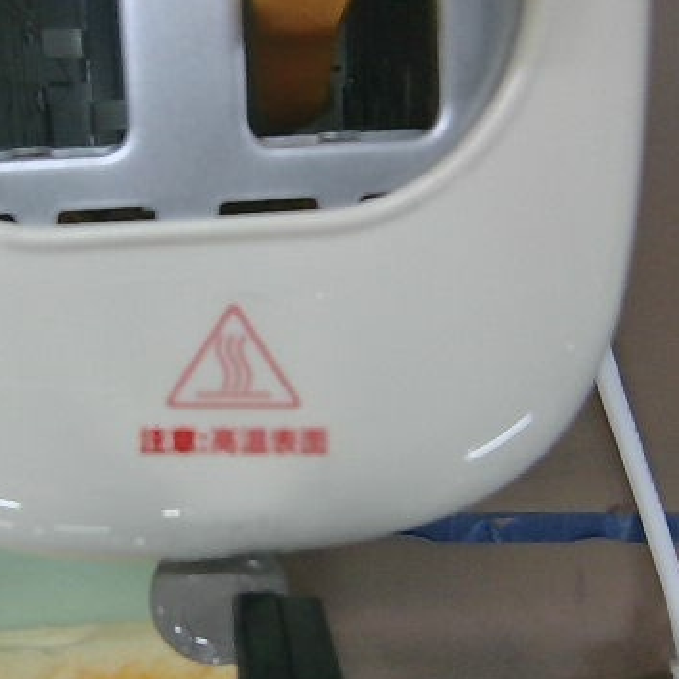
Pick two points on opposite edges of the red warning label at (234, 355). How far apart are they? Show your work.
Physical size ≈ 1.4 cm
Opposite edges: (234, 305), (234, 407)
Size in the image = 407 - 305 = 102 px
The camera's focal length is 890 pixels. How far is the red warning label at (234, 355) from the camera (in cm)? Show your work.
Distance from the camera = focal length · physical size / size in the image = 890 · 1.4 / 102 = 12.2 cm
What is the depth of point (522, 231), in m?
0.12
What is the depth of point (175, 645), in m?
0.16
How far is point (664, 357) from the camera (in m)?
0.28
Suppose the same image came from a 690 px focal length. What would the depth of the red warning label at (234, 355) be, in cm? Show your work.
Distance from the camera = focal length · physical size / size in the image = 690 · 1.4 / 102 = 9.5 cm
